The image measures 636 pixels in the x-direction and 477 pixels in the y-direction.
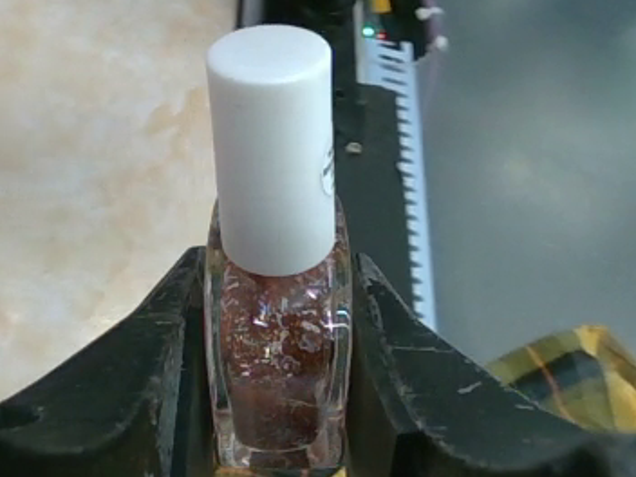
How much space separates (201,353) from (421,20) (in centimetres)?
51.4

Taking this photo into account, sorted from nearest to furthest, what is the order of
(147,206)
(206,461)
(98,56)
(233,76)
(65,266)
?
(233,76) → (206,461) → (65,266) → (147,206) → (98,56)

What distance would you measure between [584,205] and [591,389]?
147 millimetres

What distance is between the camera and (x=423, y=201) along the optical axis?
0.515 metres

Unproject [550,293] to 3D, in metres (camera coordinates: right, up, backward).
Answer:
(0.150, -0.035, -0.522)

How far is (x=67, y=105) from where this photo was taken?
44.8 cm

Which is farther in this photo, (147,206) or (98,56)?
(98,56)

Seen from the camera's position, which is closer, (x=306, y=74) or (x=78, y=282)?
(x=306, y=74)

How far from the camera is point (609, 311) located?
0.534 metres

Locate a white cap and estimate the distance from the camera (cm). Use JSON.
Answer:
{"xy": [271, 147], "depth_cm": 9.5}

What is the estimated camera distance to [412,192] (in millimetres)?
513

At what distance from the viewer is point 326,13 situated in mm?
530

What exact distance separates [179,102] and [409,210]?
6.34 inches

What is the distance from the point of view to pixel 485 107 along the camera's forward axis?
0.576 metres

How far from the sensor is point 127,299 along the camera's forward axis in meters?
0.415

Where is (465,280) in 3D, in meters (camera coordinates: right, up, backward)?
(0.092, -0.026, -0.501)

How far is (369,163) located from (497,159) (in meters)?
0.106

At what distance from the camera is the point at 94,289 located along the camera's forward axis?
410mm
